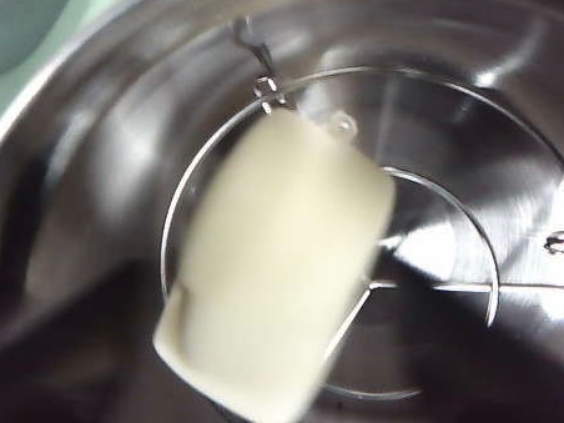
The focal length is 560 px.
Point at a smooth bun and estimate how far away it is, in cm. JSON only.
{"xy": [272, 270], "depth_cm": 10.4}
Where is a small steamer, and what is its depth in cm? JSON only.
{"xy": [398, 71], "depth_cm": 12.5}
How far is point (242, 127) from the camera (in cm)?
12.5
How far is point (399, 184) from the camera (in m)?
0.14
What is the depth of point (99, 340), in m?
0.10
